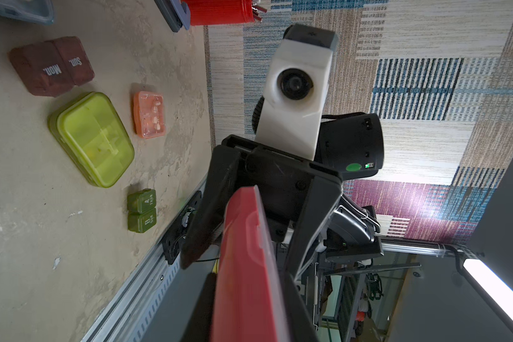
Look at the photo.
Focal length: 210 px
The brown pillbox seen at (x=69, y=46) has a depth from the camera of 0.201 metres.
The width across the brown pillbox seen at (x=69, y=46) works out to 0.024 metres.
